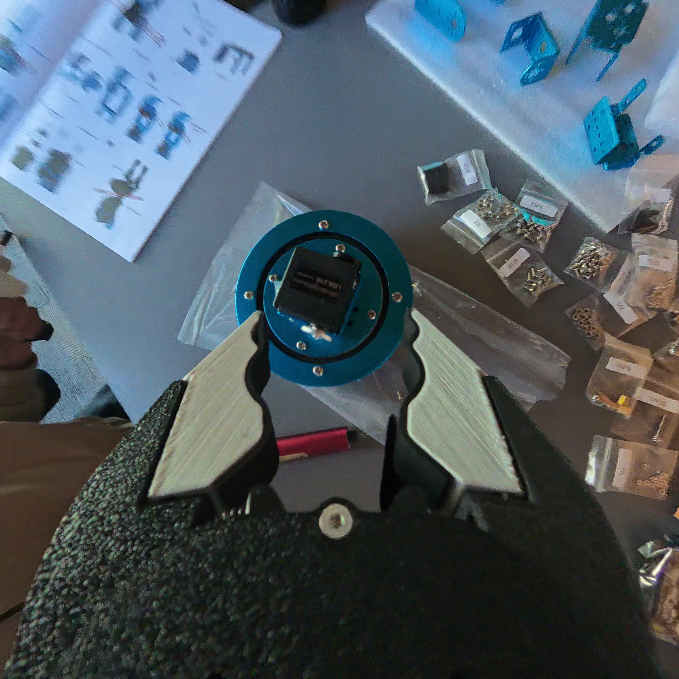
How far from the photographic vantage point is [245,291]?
197 mm

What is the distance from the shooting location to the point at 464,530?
0.164ft

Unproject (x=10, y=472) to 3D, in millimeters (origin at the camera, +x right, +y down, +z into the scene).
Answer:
(-335, 136, 290)

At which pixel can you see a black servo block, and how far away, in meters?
(316, 290), 0.167 meters

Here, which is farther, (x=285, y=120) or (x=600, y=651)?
(x=285, y=120)

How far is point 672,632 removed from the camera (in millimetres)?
203

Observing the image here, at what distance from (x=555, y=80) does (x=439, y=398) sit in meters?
0.350

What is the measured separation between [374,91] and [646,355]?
13.37 inches

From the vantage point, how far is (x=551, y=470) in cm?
6.4

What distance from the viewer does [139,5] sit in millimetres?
310

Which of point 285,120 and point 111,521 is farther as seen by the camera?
point 285,120

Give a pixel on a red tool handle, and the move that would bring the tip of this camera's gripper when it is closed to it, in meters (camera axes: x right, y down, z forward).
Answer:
[312,441], offset (-0.022, 0.102, 0.090)

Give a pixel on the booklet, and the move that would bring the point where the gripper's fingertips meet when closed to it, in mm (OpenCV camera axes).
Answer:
(110, 110), offset (-246, -232, 155)

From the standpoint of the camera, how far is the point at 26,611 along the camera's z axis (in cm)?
23.0

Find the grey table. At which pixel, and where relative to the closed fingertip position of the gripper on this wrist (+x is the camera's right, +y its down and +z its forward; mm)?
(330, 139), offset (-8, -182, 129)

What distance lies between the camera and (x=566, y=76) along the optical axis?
25.8cm

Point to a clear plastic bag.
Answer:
(477, 349)

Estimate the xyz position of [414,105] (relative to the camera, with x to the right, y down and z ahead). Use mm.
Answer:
(72, -226, 276)

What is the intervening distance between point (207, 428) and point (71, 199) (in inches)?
15.07

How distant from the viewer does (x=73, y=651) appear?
3.8 centimetres

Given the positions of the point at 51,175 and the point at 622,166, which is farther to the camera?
the point at 51,175

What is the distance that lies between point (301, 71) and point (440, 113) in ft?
0.490

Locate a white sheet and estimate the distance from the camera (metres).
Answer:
(477, 81), 0.267 metres
